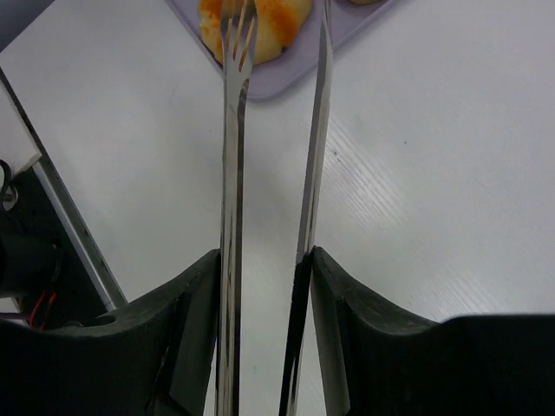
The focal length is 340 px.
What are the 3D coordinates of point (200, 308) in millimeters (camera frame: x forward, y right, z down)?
(94, -21, 27)

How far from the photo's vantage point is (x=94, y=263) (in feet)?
1.095

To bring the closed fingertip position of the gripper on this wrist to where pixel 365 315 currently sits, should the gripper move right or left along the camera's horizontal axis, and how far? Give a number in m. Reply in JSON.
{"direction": "right", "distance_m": 0.024}

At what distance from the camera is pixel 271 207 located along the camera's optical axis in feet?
0.973

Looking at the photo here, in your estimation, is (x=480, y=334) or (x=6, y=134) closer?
(x=480, y=334)

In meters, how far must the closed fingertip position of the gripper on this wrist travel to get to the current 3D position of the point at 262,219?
0.149

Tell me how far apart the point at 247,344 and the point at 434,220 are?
0.183m

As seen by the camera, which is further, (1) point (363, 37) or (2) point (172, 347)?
(1) point (363, 37)

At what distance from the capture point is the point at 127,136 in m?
0.343

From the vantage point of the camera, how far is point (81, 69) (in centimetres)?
36.9

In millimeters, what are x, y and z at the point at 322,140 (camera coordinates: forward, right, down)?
(292, 37, -59)

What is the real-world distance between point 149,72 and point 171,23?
0.178 feet

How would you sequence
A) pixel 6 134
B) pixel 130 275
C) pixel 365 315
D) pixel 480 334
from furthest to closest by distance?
pixel 6 134
pixel 130 275
pixel 365 315
pixel 480 334

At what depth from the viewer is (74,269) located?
0.333 meters

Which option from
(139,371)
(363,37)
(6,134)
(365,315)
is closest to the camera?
(139,371)

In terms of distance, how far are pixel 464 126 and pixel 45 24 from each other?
1.501 ft

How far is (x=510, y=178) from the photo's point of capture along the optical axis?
0.252 metres

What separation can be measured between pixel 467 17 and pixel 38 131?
0.435 m

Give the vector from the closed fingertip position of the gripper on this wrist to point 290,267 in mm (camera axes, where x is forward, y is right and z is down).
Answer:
(138, 14, 28)

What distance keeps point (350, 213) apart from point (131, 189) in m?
0.212

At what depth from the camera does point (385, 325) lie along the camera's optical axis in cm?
6.7

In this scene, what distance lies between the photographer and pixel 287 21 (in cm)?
28.7

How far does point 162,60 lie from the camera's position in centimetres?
34.3

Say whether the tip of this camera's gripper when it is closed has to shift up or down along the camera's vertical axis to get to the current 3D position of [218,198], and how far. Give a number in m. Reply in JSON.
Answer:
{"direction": "up", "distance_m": 0.030}

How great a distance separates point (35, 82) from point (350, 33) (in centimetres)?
35.1

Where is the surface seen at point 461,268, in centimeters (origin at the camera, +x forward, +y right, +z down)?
(25.4, 13.6, 4.3)

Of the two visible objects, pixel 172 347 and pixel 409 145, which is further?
pixel 409 145
